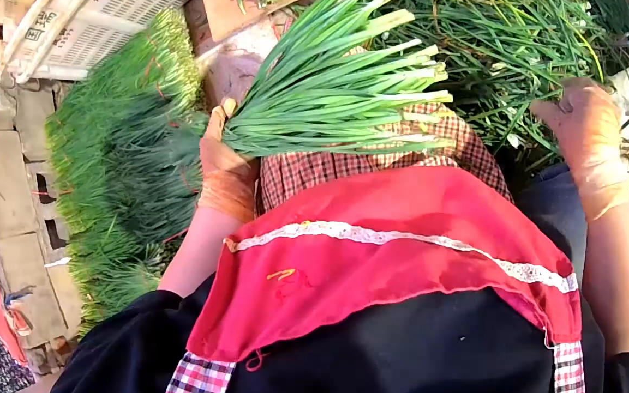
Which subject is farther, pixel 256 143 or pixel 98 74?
pixel 98 74

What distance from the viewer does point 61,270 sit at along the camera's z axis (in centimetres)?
97.1

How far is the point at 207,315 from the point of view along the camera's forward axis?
15.9 centimetres

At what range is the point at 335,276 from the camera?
17.8 cm

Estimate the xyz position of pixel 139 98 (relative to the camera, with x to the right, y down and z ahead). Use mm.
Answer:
(-496, -274, 831)

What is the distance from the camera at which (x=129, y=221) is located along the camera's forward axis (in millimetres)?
957

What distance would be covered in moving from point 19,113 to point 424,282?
1440mm

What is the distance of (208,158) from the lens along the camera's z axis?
0.384m

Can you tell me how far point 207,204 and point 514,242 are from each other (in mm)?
318

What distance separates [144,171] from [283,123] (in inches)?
28.14

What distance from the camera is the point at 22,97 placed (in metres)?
0.887

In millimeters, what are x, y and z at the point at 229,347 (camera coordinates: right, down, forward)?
(-38, 75, 148)

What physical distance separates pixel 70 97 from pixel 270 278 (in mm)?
1168

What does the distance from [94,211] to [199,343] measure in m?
1.080

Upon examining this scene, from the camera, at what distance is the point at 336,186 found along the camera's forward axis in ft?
0.790

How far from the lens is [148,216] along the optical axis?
2.971 feet

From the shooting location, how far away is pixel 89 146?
942 millimetres

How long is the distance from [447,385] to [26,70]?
1096 millimetres

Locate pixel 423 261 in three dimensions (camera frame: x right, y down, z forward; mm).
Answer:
(54, 32, 156)
